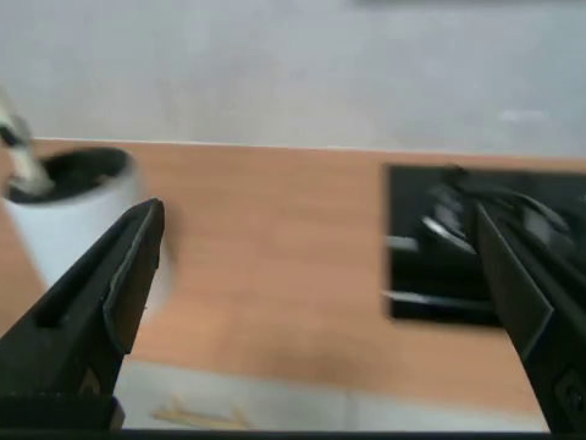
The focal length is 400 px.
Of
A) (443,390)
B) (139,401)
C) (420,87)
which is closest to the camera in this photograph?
(443,390)

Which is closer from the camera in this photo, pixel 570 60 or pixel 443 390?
pixel 443 390

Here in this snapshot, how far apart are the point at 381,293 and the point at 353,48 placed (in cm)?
53.0

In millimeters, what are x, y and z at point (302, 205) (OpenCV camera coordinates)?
(16, -25, 728)

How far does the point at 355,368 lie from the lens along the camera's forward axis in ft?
1.531

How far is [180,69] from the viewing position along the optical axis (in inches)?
35.29

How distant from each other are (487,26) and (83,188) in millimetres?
773

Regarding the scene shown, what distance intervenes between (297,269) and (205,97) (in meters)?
0.532

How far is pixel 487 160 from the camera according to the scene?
2.910ft

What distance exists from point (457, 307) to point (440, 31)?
55.7 cm

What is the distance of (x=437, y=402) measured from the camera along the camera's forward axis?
0.437m

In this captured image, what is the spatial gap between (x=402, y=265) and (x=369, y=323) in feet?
0.394

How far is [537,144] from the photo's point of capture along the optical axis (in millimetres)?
904

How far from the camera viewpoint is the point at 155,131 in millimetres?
1001

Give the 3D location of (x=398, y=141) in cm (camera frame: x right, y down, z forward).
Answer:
(24.5, -18.3, 93.4)

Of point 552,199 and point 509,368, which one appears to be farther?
point 552,199

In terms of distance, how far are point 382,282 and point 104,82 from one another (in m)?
0.801

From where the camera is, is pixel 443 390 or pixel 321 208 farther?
pixel 321 208

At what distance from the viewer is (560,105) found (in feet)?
2.786

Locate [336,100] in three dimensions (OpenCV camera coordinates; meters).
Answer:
(0.096, -0.266, 0.895)

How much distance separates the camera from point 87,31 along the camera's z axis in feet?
2.862

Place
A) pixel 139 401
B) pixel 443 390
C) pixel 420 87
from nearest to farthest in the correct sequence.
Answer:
pixel 443 390, pixel 139 401, pixel 420 87

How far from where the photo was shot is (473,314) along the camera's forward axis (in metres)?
0.516
